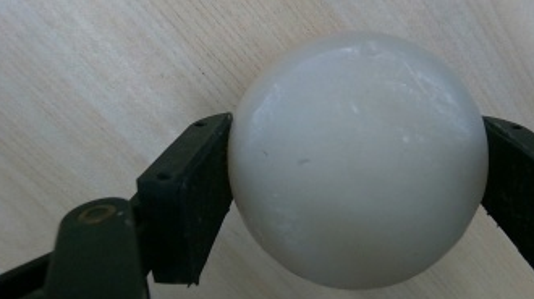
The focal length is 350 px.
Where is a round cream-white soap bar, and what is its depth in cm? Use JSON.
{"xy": [358, 157], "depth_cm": 7.4}
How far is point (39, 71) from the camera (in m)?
0.110
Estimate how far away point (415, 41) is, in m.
0.125
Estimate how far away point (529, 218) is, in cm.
7.5
